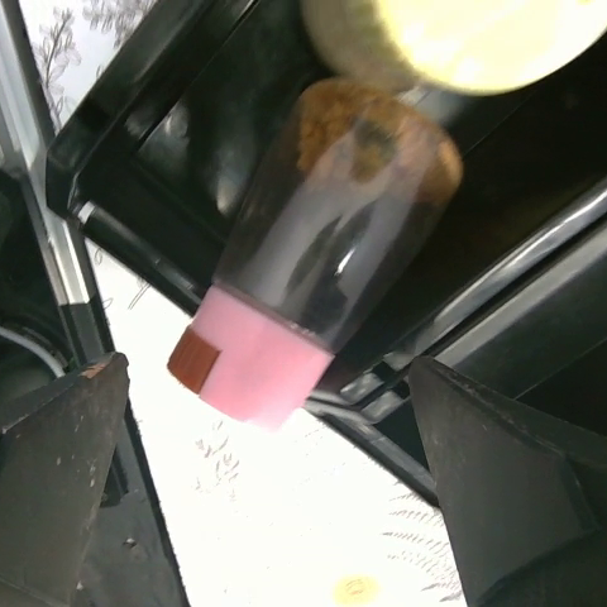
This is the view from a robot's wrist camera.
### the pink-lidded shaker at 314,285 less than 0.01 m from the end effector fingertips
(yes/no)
no

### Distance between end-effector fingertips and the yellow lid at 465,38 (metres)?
0.097

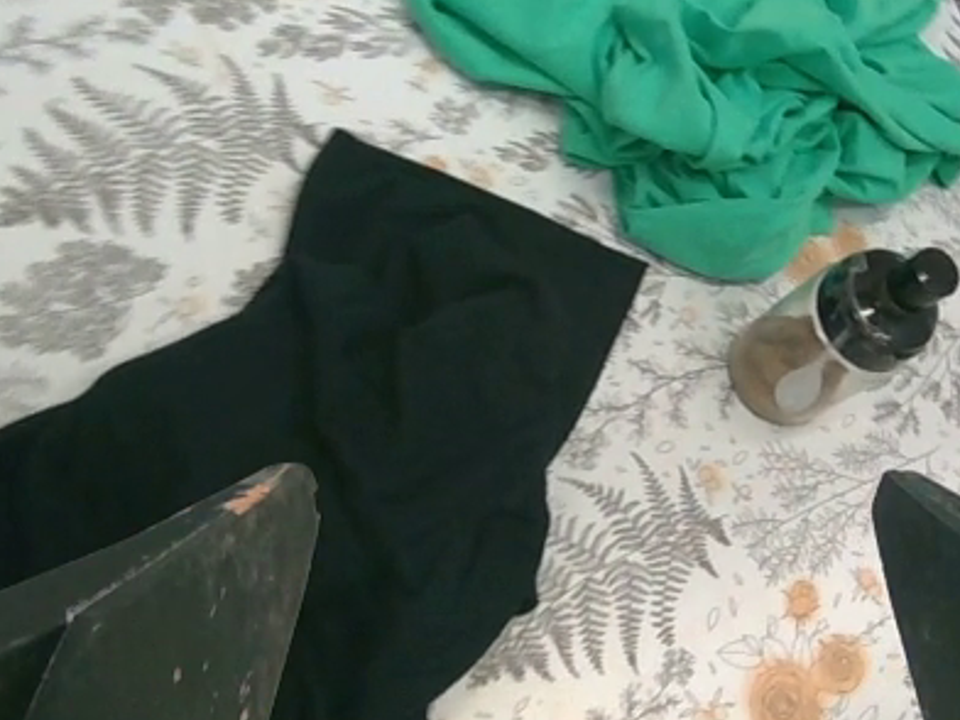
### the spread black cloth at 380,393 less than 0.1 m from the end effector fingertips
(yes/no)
no

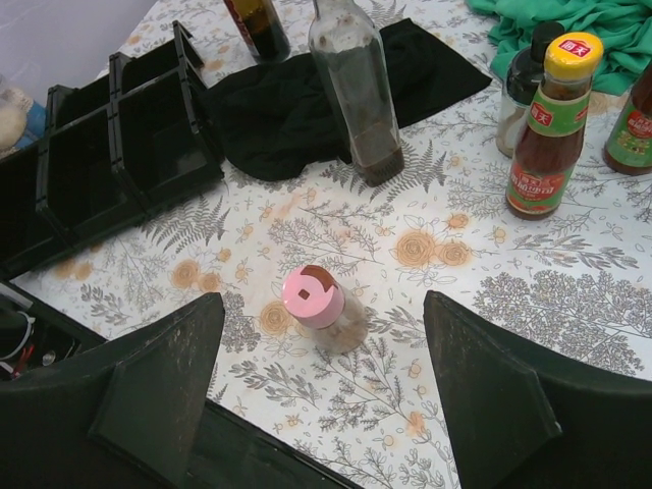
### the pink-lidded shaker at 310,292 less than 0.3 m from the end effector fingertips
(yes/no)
yes

